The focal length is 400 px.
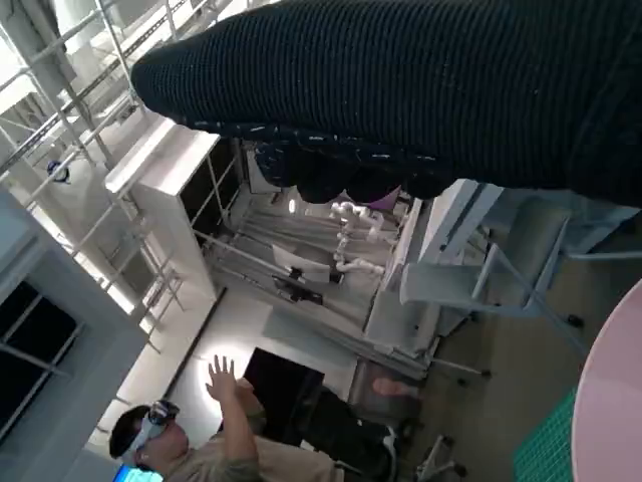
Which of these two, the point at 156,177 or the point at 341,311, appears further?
the point at 341,311

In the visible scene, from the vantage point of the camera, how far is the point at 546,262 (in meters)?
1.324

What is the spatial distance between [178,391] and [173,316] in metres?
0.828

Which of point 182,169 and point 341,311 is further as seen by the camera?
point 341,311

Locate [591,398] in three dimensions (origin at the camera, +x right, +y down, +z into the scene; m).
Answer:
(0.189, 0.110, 0.279)

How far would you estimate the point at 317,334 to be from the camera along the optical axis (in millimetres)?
4729

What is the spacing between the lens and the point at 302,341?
184.41 inches

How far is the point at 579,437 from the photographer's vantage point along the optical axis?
26.9 cm

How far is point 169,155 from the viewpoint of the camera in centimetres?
338.7

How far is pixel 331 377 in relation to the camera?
4.512 meters

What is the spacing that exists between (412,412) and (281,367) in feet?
4.727

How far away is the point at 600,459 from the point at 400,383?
433.2 centimetres

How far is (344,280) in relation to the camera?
4.857 m

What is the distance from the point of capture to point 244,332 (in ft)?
15.403

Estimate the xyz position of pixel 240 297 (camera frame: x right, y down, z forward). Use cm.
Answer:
(-96.4, 70.5, 489.7)

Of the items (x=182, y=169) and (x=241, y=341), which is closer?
(x=182, y=169)

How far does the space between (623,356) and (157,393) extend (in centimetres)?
468.7
